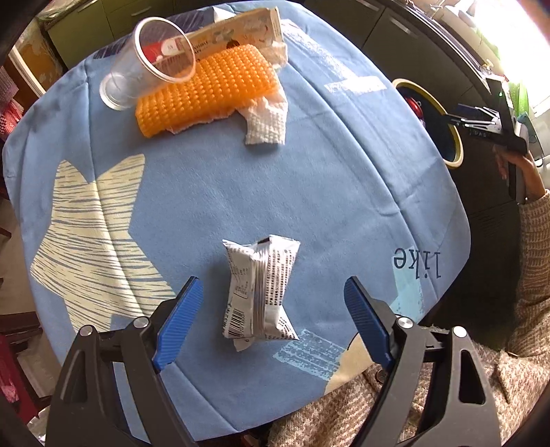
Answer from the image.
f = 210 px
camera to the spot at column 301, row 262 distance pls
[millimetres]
173 millimetres
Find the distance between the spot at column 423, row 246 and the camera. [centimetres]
20 centimetres
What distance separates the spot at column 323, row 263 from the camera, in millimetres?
175 millimetres
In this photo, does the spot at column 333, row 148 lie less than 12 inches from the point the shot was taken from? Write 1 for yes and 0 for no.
1
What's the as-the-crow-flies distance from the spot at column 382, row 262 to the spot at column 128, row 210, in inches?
10 inches
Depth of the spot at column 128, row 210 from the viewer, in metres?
0.16 metres
